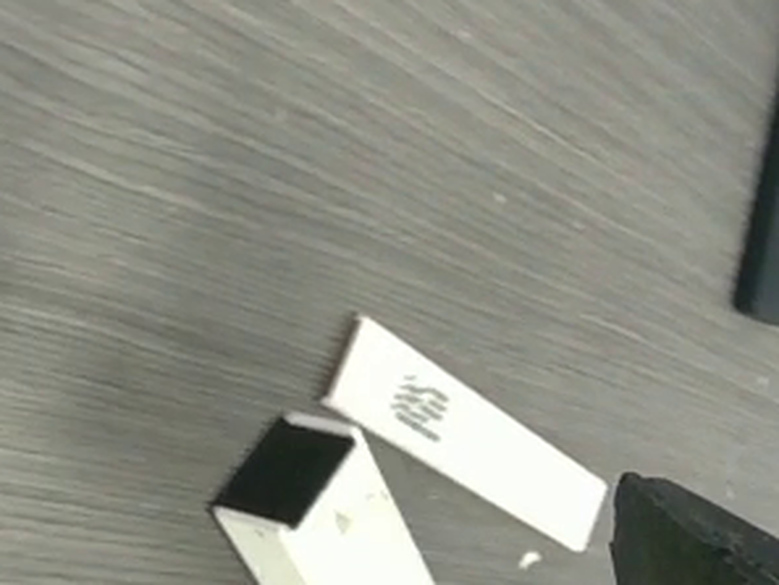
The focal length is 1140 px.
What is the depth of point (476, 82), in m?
0.355
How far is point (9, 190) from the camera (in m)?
0.255
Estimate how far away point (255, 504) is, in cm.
22.5
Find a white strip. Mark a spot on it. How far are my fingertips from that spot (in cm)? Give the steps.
Where the fingertips would meet: pixel (282, 497), depth ≈ 14.9 cm
White strip: pixel (394, 392), depth ≈ 34.2 cm
Ahead = object depth − fingertip depth = 34.2 − 14.9 = 19.3 cm
Right of the fingertips ≈ 3.0 cm
Down from the fingertips ≈ -0.8 cm
Total distance = √(ahead² + right² + down²) = √(19.3² + 3.0² + (-0.8)²) = 19.5 cm
